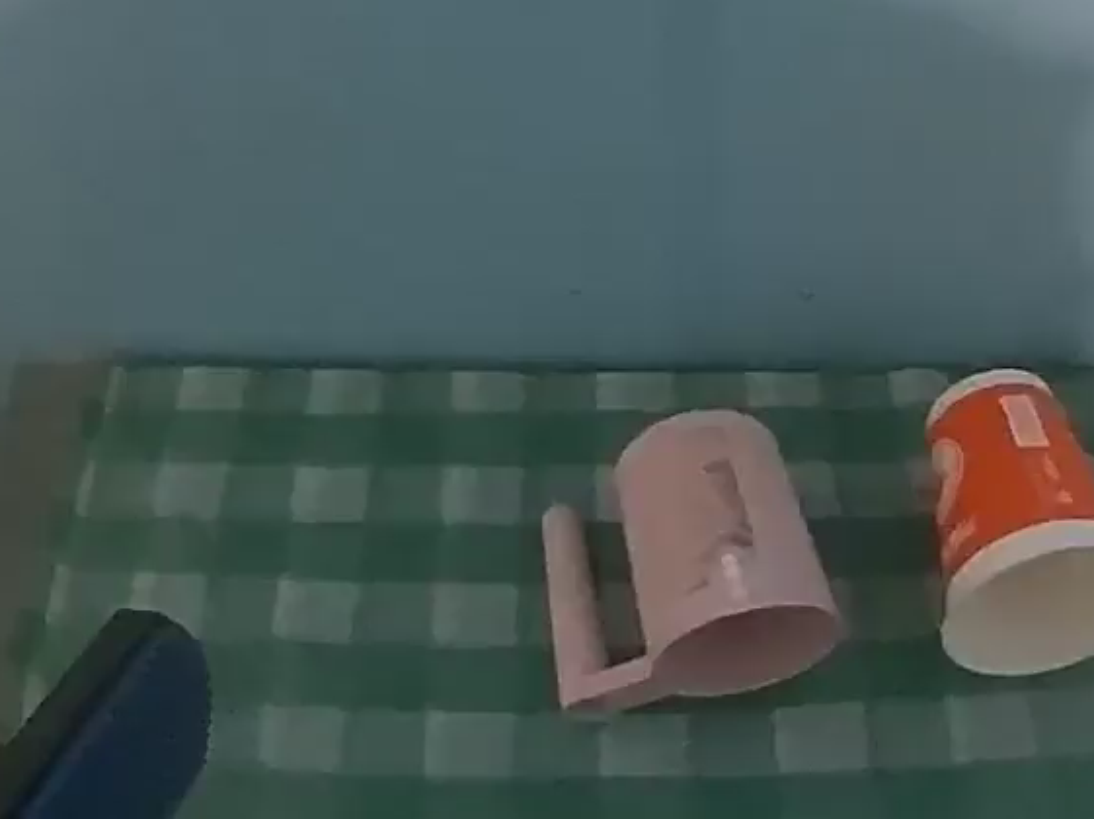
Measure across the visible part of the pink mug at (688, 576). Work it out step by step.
Physical size ≈ 11.3 cm
Edges: (666, 419), (705, 697)
Size in the image = √((705 - 666)² + (697 - 419)²) = 281 px
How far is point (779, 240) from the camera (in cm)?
51.9
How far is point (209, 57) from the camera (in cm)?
43.9
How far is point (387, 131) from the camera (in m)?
0.47
